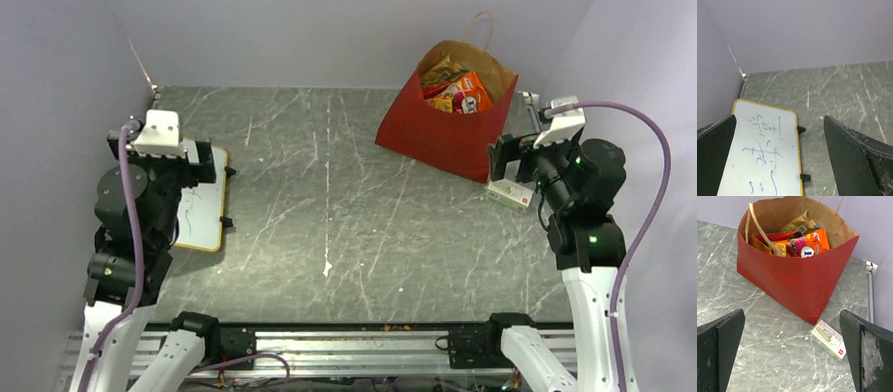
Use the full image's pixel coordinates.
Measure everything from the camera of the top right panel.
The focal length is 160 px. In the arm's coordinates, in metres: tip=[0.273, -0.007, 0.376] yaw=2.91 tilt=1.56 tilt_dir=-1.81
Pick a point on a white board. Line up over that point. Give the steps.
White board: pixel (765, 155)
Spot straight below the gripper: (806, 192)
Offset right in the picture: about -0.099 m
Offset up in the picture: about 0.076 m
Picture right, in the arm's axes = (cos(yaw), sin(yaw)) = (cos(2.91), sin(2.91)) = (-0.973, 0.230)
Picture up, in the arm's axes = (-sin(yaw), cos(yaw)) = (-0.230, -0.973)
Move = offset right * picture right + offset up * picture up = -0.099 * (-0.973, 0.230) + 0.076 * (-0.230, -0.973) = (0.079, -0.097) m
Target = tip + move = (0.273, -0.007) + (0.079, -0.097) = (0.352, -0.104) m
Length of the move = sqrt(0.079^2 + (-0.097)^2) = 0.125 m
Lined up before the move (within 0.02 m)? 0.125 >= 0.02, so no
